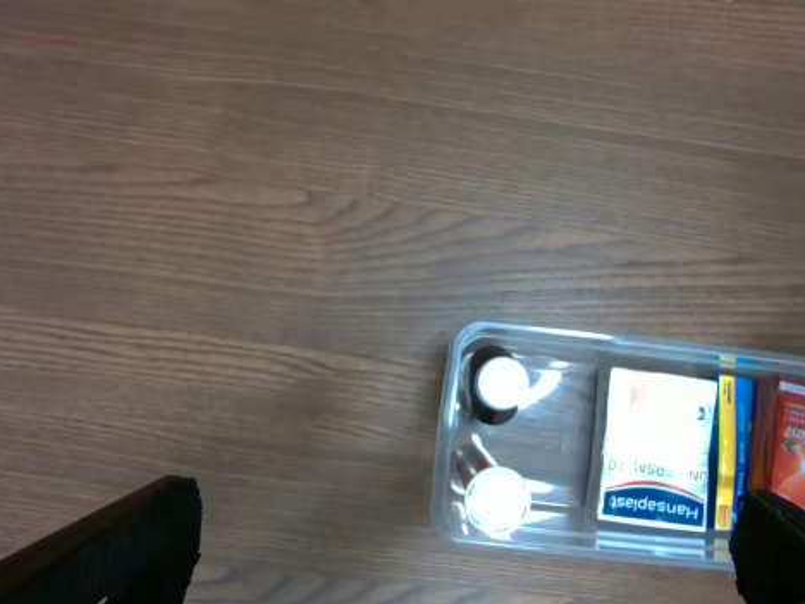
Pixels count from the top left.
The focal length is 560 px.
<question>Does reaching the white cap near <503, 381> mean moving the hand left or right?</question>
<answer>Right</answer>
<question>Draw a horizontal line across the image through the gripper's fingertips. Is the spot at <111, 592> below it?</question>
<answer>Yes</answer>
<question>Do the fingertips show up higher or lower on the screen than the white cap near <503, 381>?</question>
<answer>Lower</answer>
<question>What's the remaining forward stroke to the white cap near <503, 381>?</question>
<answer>Approx. 7.8 inches</answer>
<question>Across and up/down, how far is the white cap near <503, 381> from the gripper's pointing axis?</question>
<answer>Right 0.8 inches; down 4.1 inches</answer>
